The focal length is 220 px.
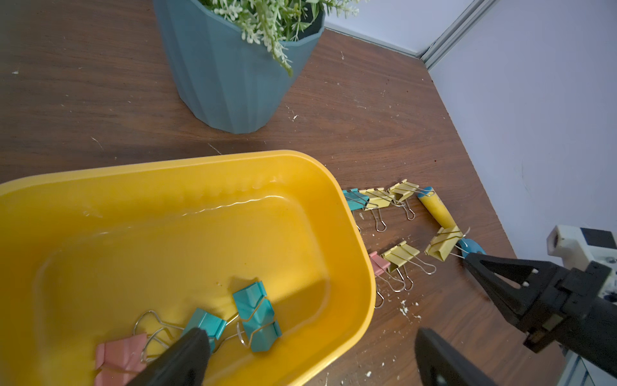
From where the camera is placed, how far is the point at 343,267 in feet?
0.737

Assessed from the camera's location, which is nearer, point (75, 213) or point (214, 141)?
point (75, 213)

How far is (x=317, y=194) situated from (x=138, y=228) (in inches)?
6.40

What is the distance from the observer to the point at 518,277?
10.22 inches

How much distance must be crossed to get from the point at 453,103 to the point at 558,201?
0.288 m

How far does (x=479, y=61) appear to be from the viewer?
1.588ft

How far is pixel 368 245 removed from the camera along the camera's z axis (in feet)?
0.957

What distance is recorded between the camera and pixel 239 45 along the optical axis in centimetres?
14.6

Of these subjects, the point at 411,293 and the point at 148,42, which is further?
the point at 411,293

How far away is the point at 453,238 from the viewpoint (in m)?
0.325

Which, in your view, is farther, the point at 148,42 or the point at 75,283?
the point at 148,42

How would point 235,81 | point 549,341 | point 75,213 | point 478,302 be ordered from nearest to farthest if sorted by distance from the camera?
1. point 75,213
2. point 235,81
3. point 549,341
4. point 478,302

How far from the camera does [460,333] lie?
0.317 meters

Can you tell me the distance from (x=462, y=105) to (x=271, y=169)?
0.555 metres

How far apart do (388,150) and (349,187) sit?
12.6 cm

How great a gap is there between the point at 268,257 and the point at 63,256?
0.500 ft

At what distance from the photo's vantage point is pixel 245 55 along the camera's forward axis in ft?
0.503

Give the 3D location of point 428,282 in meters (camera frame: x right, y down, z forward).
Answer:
(0.177, 0.103, 0.320)

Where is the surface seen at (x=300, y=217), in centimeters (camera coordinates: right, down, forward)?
(-1.0, 1.0, 25.4)

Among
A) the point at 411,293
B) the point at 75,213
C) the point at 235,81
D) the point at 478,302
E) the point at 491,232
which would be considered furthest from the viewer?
the point at 491,232

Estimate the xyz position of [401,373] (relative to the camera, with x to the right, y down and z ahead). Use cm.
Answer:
(10.9, 18.2, 25.4)

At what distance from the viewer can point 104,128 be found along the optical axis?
0.647ft

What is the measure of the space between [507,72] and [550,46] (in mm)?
61
